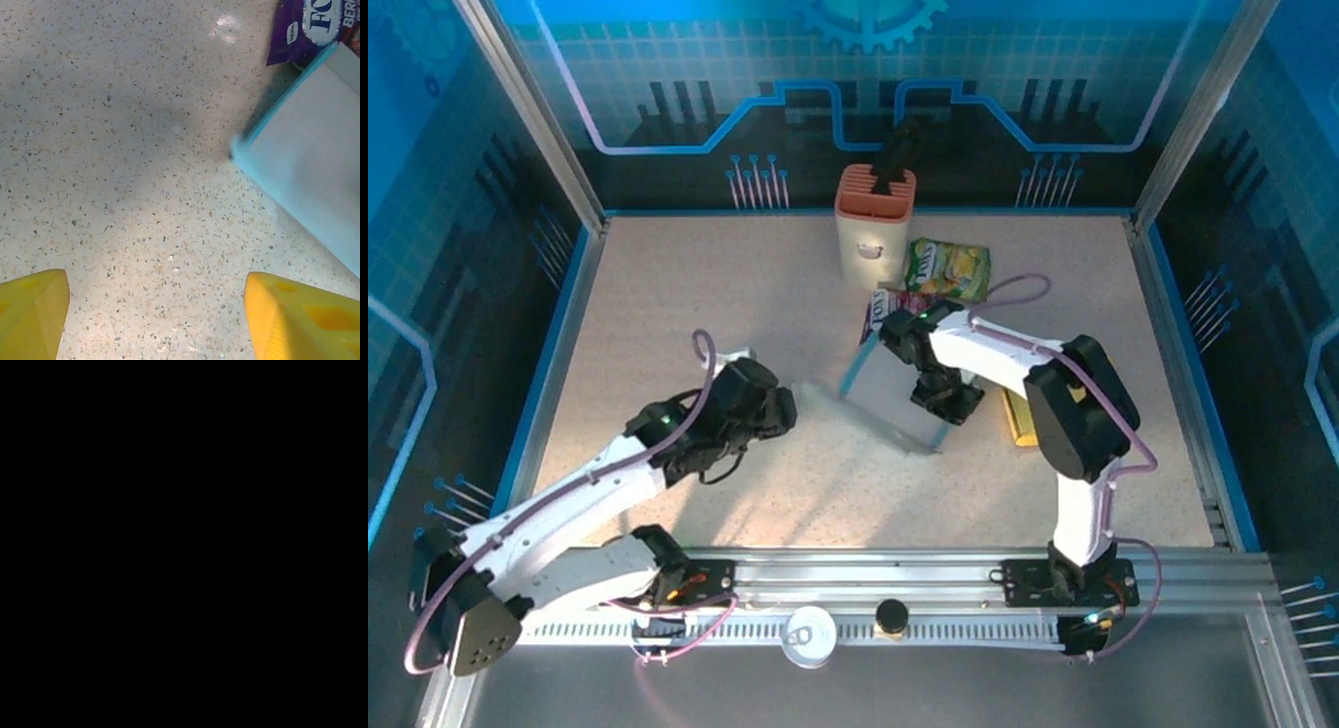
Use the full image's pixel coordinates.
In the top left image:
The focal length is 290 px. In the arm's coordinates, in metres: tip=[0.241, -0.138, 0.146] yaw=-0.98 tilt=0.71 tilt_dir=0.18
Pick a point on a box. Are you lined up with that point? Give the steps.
Box: at (332, 172)
Going straight down, the gripper lands at: (98, 253)
Error right in the image ≈ 0.207 m
Error up in the image ≈ 0.070 m
Image right, in the arm's axes = (cos(yaw), sin(yaw)) = (cos(-0.98), sin(-0.98)) = (0.557, -0.830)
Image up, in the arm's axes = (-sin(yaw), cos(yaw)) = (0.830, 0.557)
Move = error right · image right + error up · image up = 0.207 · (0.557, -0.830) + 0.070 · (0.830, 0.557) = (0.173, -0.133) m
New position = tip + move = (0.241, -0.138) + (0.173, -0.133) = (0.414, -0.271) m
Distance to move = √(0.173² + (-0.133)²) = 0.218 m
Lined up (within 0.02 m)? 0.218 ≥ 0.02, so no
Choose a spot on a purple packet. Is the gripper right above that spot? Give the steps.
Purple packet: at (313, 22)
Going straight down, the gripper lands at: (98, 253)
Error right in the image ≈ 0.186 m
Error up in the image ≈ 0.209 m
Image right, in the arm's axes = (cos(yaw), sin(yaw)) = (cos(-0.98), sin(-0.98)) = (0.557, -0.830)
Image up, in the arm's axes = (-sin(yaw), cos(yaw)) = (0.830, 0.557)
Move = error right · image right + error up · image up = 0.186 · (0.557, -0.830) + 0.209 · (0.830, 0.557) = (0.277, -0.038) m
New position = tip + move = (0.241, -0.138) + (0.277, -0.038) = (0.518, -0.176) m
Distance to move = √(0.277² + (-0.038)²) = 0.280 m
Lined up (within 0.02 m)? 0.280 ≥ 0.02, so no
